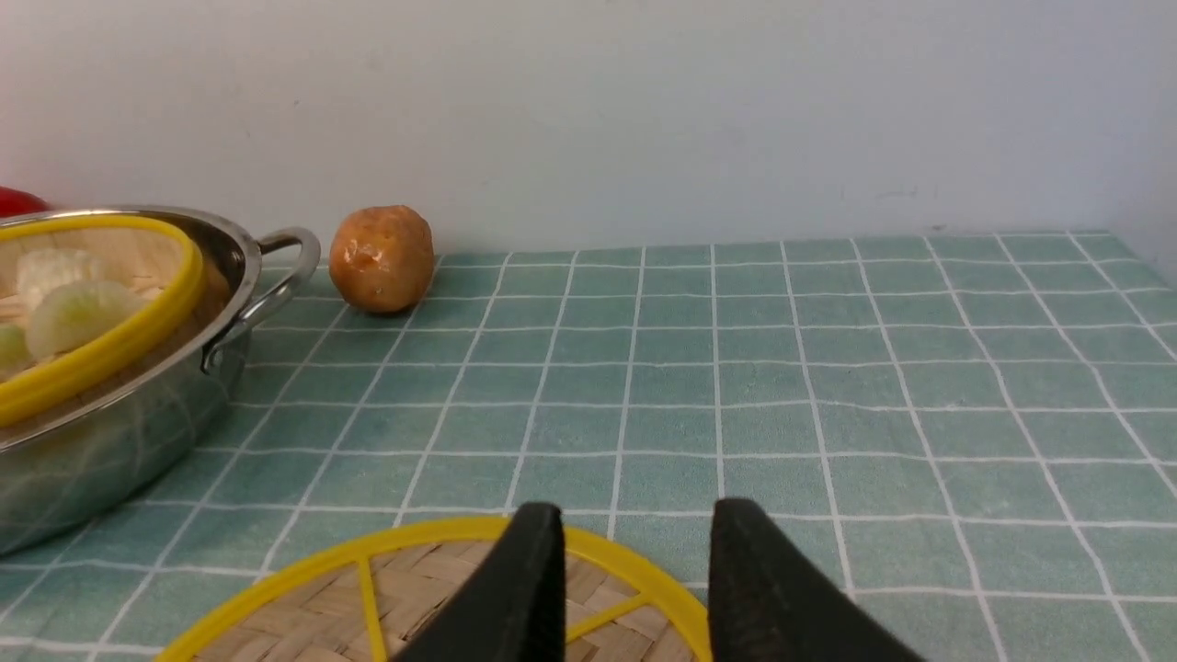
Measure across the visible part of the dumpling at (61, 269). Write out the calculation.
Real size ≈ 4.6 cm
Edges: (16, 287), (97, 256)
Size in pixels = √((97 - 16)² + (287 - 256)²) = 87 px
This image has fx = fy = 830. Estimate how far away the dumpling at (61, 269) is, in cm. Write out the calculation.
Distance from the camera = focal length · real size / size in pixels = 830 · 4.6 / 87 = 43.9 cm
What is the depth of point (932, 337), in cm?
42.9
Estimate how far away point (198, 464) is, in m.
0.401
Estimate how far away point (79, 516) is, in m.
0.352
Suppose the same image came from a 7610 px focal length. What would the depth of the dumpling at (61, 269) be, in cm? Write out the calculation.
Distance from the camera = focal length · real size / size in pixels = 7610 · 4.6 / 87 = 402.4 cm
